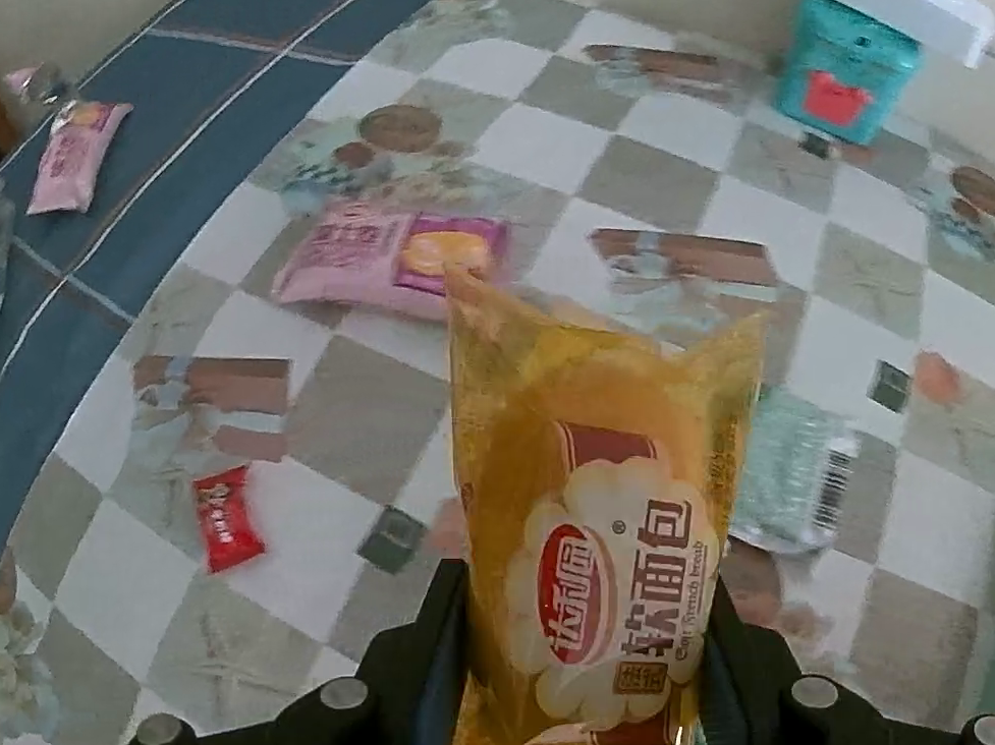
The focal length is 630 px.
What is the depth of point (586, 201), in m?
0.31
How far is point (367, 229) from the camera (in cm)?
25.2
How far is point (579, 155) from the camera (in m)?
0.33
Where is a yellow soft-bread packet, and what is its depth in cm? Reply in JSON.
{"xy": [599, 445], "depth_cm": 8.8}
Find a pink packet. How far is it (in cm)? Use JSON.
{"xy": [361, 256], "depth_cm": 24.9}
